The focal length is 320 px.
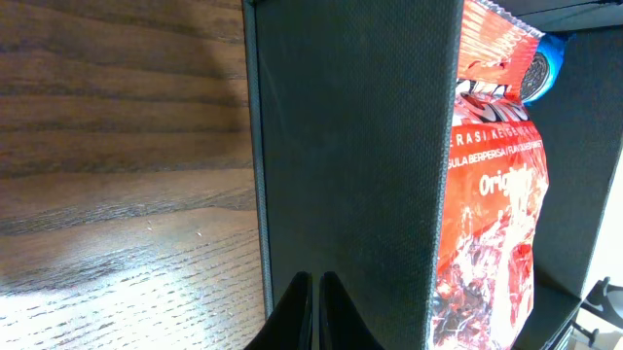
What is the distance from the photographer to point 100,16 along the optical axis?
8.6 centimetres

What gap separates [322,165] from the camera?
0.090m

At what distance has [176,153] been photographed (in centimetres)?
10.6

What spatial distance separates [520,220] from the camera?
11.8cm

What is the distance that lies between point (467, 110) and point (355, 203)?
4.7cm

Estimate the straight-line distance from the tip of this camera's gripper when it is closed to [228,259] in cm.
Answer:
4.6

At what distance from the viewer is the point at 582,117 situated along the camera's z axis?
7.33 inches

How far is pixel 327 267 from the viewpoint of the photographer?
9.8cm

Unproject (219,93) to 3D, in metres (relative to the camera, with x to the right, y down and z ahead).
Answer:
(-0.033, -0.029, 0.110)

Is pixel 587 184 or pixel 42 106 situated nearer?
pixel 42 106

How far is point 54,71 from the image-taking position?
83 mm

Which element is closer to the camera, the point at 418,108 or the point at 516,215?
the point at 418,108

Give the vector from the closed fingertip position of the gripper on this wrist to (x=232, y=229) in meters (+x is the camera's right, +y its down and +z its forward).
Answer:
(-0.031, -0.013, 0.030)

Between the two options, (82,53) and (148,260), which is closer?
(82,53)

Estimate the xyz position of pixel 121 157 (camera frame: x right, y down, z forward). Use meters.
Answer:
(-0.059, -0.006, 0.096)

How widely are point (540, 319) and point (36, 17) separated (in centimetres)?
27.2

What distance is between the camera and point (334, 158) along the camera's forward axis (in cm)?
8.6

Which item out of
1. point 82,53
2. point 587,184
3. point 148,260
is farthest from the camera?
point 587,184

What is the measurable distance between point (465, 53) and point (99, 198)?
121 millimetres

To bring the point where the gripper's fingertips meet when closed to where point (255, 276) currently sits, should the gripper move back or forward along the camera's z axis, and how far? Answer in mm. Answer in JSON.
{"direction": "forward", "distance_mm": 42}

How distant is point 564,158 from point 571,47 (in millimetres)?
67

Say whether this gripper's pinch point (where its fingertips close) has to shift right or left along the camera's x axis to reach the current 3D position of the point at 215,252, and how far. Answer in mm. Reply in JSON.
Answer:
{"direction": "left", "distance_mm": 37}

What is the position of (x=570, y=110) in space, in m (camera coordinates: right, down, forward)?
(0.156, -0.040, 0.189)

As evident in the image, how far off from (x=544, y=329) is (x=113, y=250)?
0.231 metres

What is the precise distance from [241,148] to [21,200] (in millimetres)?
65

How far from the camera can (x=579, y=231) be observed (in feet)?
0.667

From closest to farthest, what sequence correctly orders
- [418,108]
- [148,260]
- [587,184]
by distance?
[418,108] → [148,260] → [587,184]
